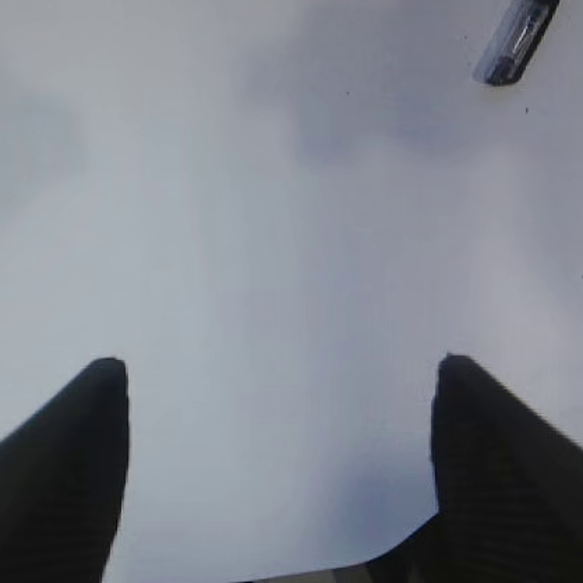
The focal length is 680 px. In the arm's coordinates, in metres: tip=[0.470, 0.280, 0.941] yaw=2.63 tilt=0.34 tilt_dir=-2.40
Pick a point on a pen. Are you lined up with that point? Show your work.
Pen: pixel (530, 18)
Spot straight below the gripper: (232, 283)
Gap right in the picture ≈ 0.121 m
Gap up in the picture ≈ 0.110 m
Picture right, in the arm's axes = (cos(yaw), sin(yaw)) = (cos(2.63), sin(2.63)) = (-0.872, 0.490)
Picture up, in the arm's axes = (-sin(yaw), cos(yaw)) = (-0.490, -0.872)
Move = gap right * picture right + gap up * picture up = 0.121 * (-0.872, 0.490) + 0.110 * (-0.490, -0.872) = (-0.159, -0.037) m
New position = tip + move = (0.470, 0.280) + (-0.159, -0.037) = (0.311, 0.243) m
Distance to move = sqrt((-0.159)^2 + (-0.037)^2) = 0.163 m
Lined up (within 0.02 m)? 0.163 >= 0.02, so no
